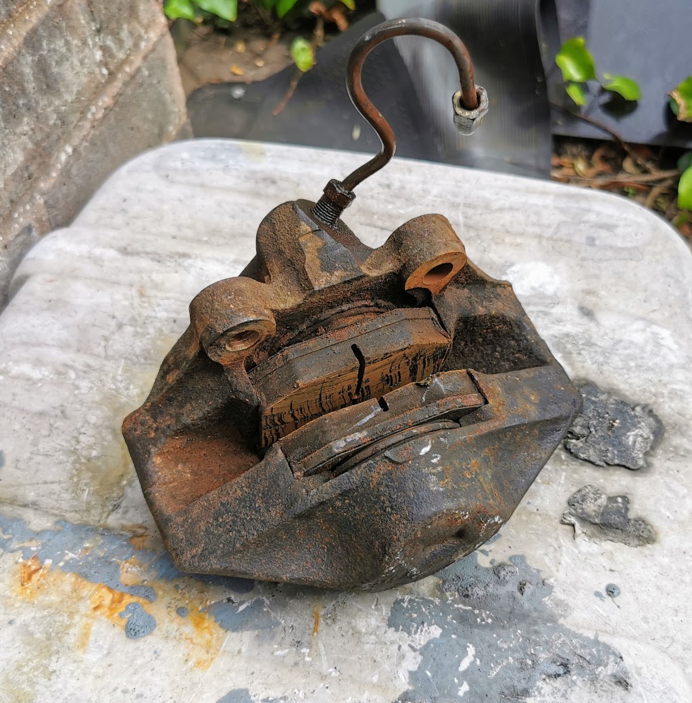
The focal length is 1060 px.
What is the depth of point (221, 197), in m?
0.518
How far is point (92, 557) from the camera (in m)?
0.397
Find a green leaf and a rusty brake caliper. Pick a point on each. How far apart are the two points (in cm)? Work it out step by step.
Green leaf: pixel (575, 61), depth ≈ 68.7 cm
Rusty brake caliper: pixel (351, 394), depth ≈ 37.7 cm
Offset across the image ≈ 25.0 cm
Depth offset = 68.7 − 37.7 = 31.0 cm
Distance = √(offset across the image² + depth offset²) = √(25.0² + 31.0²) = 39.8 cm
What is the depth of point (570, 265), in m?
0.492
